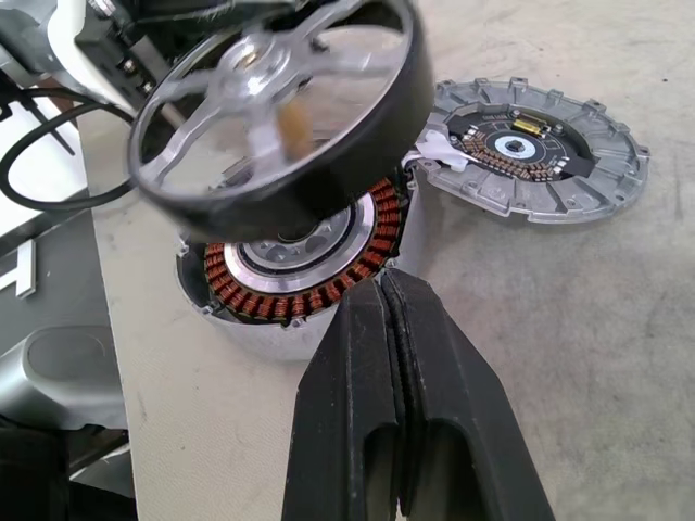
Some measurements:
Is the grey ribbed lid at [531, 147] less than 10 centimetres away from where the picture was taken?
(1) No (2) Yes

1

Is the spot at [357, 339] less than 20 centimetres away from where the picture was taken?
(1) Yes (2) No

1

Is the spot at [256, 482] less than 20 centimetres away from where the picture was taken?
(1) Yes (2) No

1

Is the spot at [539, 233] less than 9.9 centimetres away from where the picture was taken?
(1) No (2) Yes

1

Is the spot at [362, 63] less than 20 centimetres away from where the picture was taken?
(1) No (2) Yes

2

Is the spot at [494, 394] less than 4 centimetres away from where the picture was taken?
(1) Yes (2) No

2

